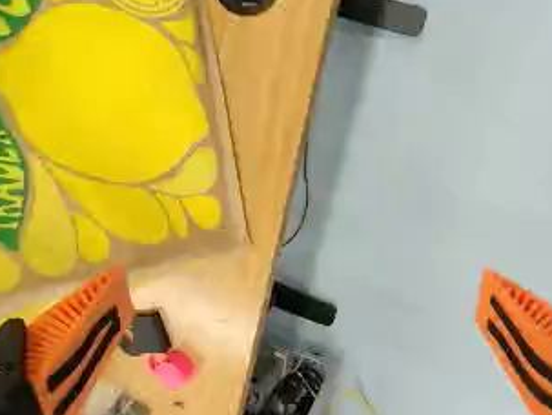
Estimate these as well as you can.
Can you tell how far the spot at [350, 13] is from the camera? Round it.
=> about 42 inches
How much distance separates the camera from the spot at [190, 13]? Round it.
=> about 18 inches
Checking: how far is the spot at [184, 328] from the spot at [190, 13]? Round it.
=> about 17 inches
how far away is the spot at [281, 182] from the spot at [281, 286]
Round it.
=> about 37 inches
Between the spot at [184, 328] and the spot at [332, 124], what's closest to the camera?
=> the spot at [184, 328]
Which lies at the greater depth: the spot at [281, 182] or the spot at [281, 286]?
=> the spot at [281, 286]
camera to the spot at [20, 141] distance pls
Round it.
=> about 15 inches
